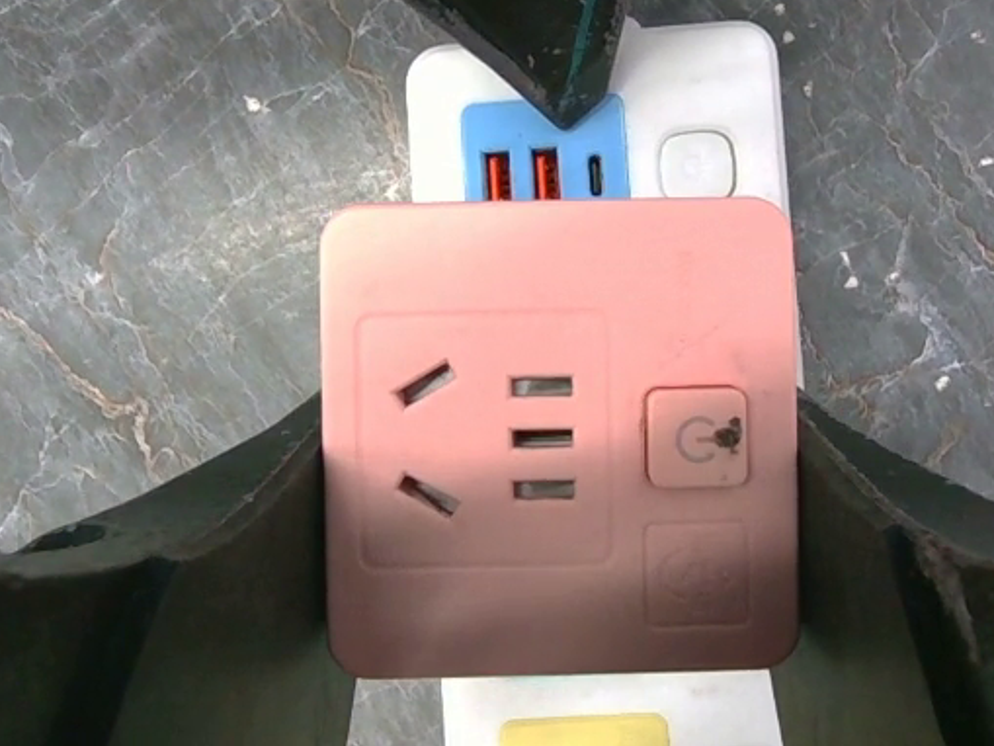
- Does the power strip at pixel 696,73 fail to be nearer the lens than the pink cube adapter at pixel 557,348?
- yes
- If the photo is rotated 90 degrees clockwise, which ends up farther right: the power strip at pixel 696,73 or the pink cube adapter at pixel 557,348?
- the power strip
